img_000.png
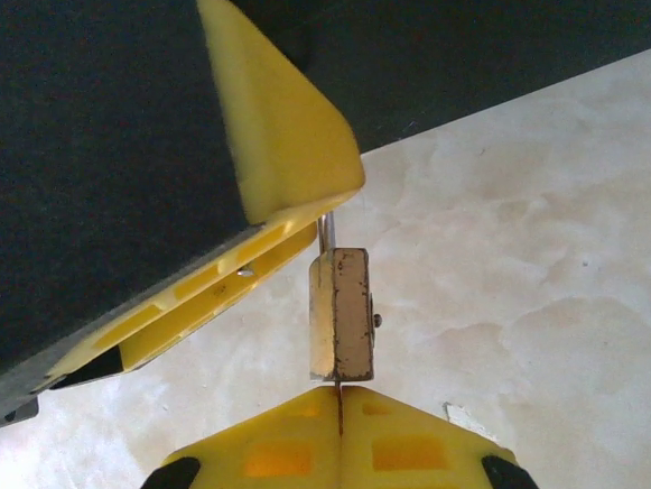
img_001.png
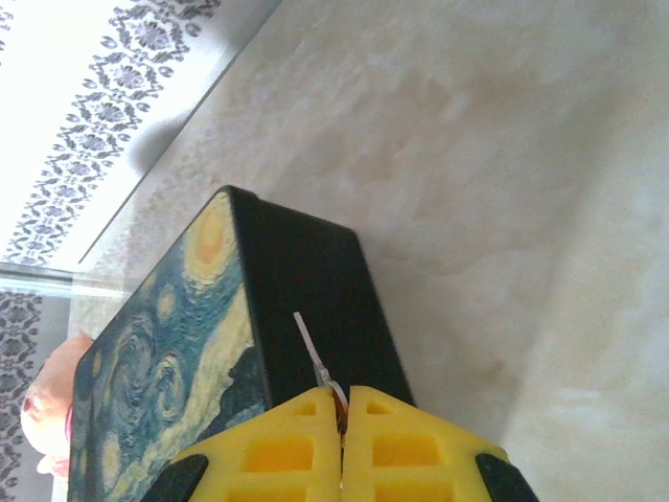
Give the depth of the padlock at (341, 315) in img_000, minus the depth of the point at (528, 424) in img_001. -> -7.3 cm
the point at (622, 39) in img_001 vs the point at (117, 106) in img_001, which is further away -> the point at (117, 106) in img_001
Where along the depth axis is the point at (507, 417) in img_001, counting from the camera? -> around 16.5 cm
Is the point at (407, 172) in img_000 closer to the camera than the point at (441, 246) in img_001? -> yes
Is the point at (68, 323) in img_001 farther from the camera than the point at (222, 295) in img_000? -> yes
